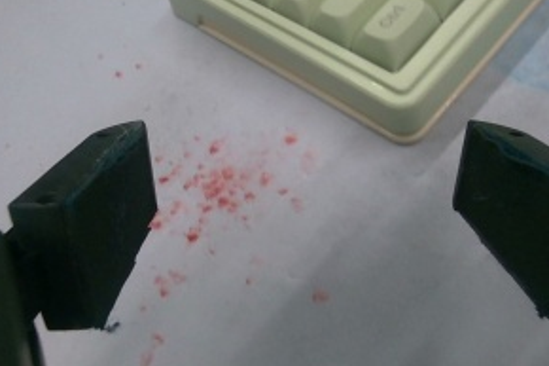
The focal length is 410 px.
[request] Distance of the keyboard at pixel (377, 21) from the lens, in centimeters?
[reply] 12.5 centimeters from the camera.
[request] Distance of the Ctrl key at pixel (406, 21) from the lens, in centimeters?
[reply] 12.1 centimeters from the camera.
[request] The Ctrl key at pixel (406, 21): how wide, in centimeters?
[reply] The Ctrl key at pixel (406, 21): about 2.3 centimeters.
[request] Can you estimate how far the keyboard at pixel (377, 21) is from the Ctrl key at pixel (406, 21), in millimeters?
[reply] Approximately 9 millimeters.
